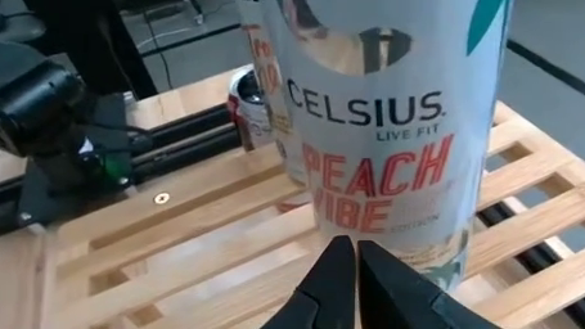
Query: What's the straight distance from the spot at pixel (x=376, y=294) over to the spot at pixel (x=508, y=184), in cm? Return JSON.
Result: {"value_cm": 14.3}
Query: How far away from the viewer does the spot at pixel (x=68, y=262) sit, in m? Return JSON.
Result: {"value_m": 0.211}
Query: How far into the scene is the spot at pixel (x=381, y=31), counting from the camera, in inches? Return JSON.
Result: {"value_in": 3.2}
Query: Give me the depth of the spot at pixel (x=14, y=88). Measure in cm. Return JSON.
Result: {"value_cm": 40.0}
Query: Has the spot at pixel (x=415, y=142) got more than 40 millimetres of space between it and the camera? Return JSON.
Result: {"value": true}
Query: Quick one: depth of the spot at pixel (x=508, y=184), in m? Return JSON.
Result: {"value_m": 0.192}
